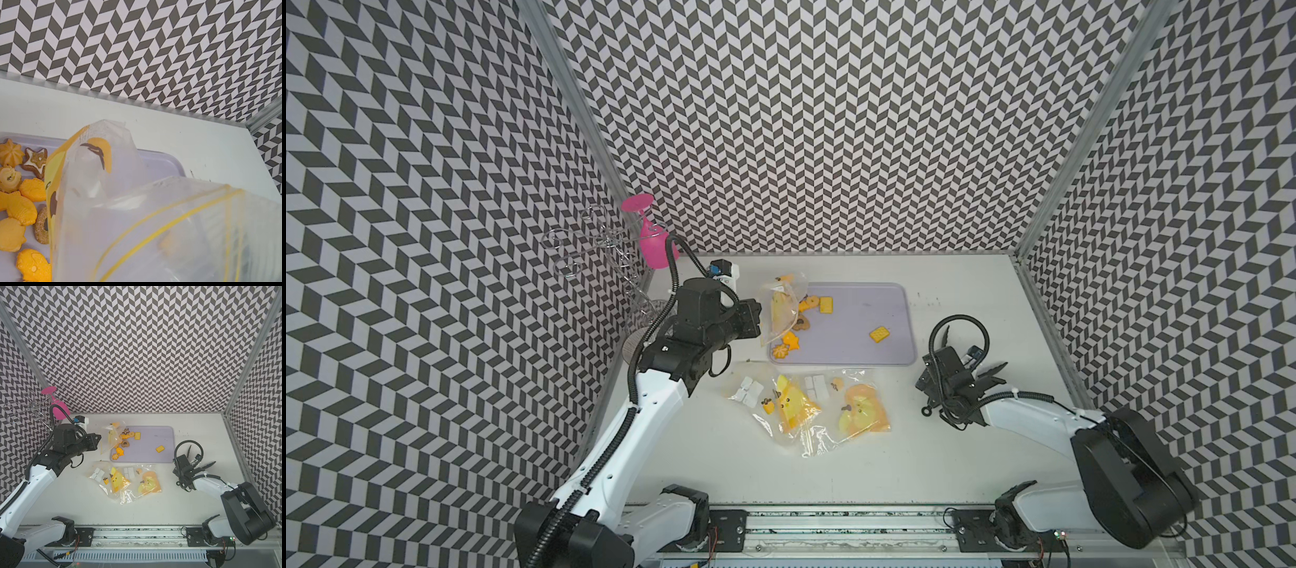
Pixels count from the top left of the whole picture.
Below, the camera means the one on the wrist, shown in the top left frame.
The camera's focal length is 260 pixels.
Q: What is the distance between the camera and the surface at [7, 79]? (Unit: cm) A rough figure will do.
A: Depth: 46 cm.
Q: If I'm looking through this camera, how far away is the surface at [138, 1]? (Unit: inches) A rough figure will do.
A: Roughly 19 in.
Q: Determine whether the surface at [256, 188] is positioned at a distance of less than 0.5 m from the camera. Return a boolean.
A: false
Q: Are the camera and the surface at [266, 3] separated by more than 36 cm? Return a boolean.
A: true
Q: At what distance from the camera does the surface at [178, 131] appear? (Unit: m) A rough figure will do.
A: Around 0.71 m.
